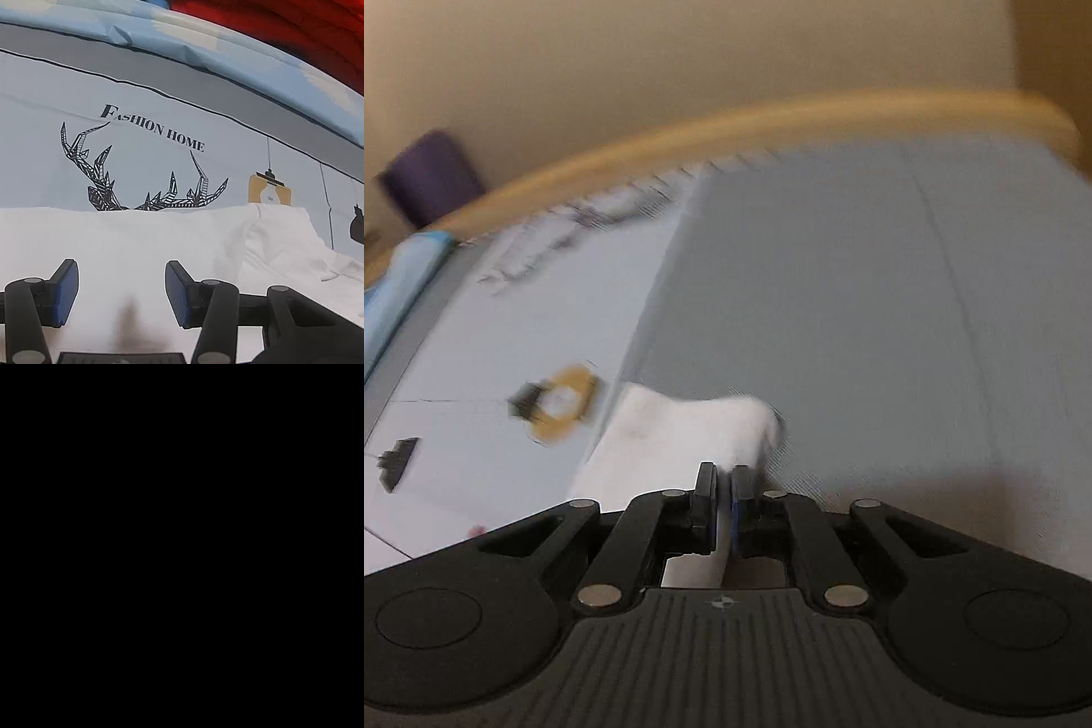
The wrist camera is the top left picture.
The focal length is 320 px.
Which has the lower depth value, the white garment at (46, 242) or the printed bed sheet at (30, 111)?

white garment

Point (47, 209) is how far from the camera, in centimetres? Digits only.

25.9

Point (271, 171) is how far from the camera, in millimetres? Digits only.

387

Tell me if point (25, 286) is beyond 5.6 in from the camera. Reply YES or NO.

NO

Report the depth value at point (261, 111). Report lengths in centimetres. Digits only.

45.7

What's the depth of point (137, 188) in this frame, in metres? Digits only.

0.304

